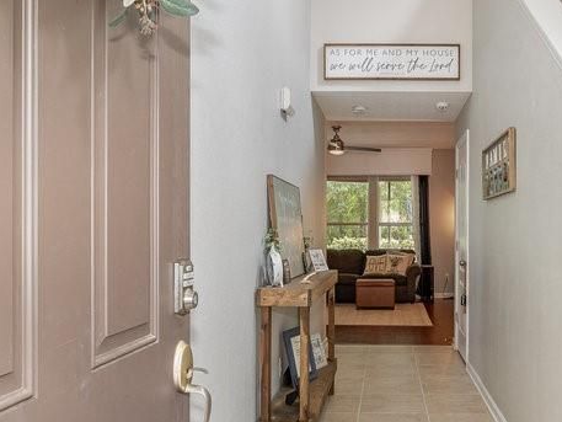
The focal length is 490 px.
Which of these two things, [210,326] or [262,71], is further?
[262,71]

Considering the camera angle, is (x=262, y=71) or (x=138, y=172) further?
(x=262, y=71)

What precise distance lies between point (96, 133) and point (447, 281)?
31.3 feet

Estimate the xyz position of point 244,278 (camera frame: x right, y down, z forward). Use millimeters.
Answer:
(-147, 329, 2382)

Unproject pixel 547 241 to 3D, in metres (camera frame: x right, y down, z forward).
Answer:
(1.21, 0.14, 2.01)

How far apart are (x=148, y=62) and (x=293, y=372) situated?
241 centimetres

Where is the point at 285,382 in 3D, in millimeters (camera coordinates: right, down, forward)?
(59, 1102, 3120)

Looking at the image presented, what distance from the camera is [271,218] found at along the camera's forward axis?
2.87m

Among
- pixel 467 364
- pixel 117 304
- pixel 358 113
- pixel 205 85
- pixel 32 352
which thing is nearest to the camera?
pixel 32 352

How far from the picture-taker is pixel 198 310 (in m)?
1.82

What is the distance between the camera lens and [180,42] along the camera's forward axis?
113cm

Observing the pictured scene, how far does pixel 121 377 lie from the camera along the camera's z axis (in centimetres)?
89

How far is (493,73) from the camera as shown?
3.16 metres

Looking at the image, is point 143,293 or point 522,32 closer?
point 143,293

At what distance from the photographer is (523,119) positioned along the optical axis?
2.43 meters

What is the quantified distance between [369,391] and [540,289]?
196cm

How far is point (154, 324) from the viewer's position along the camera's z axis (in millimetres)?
1003

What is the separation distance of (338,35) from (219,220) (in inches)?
106

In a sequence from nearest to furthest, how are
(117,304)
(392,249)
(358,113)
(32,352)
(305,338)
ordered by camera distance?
(32,352), (117,304), (305,338), (358,113), (392,249)

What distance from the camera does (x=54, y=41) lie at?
784 mm

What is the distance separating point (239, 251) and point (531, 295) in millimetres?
1443

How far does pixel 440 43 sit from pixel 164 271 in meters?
3.68

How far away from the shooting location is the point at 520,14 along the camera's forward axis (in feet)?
8.28
